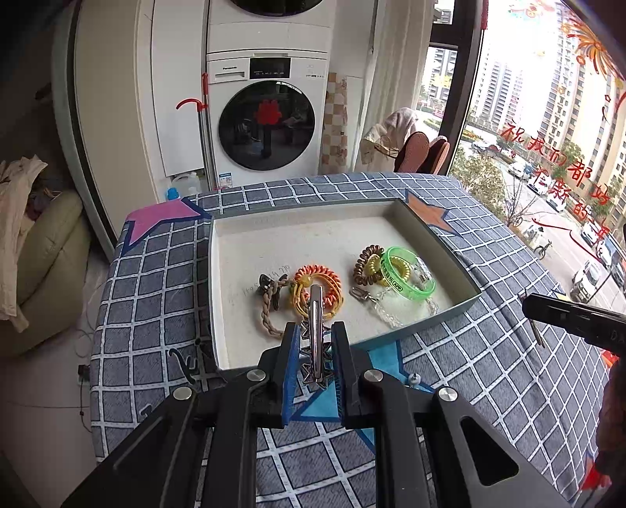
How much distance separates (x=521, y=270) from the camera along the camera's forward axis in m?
0.33

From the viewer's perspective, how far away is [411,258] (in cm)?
29.3

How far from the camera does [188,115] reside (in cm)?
86.1

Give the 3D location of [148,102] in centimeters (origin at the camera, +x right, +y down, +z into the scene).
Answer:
(-69.9, -68.9, 64.4)

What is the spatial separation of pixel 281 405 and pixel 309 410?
13.4 centimetres

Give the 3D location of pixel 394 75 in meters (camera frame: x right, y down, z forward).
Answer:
(0.389, -0.947, 0.861)

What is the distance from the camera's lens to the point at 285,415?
0.223ft

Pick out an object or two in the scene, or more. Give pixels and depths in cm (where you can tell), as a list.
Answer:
- hair ties (333,284)
- tray (458,269): 27.5 cm
- silver hair clip (315,332): 12.4 cm

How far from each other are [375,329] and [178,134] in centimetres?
121.6

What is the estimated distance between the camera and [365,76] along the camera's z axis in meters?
1.13

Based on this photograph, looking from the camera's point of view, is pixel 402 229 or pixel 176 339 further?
pixel 402 229

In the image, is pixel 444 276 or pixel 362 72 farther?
pixel 362 72

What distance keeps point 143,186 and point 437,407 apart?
41.71 inches

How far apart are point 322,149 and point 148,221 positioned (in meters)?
1.20

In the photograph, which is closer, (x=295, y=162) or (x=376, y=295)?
(x=376, y=295)

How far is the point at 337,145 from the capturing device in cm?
132.8

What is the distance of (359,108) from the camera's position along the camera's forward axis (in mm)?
1251

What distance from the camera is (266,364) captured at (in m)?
0.09
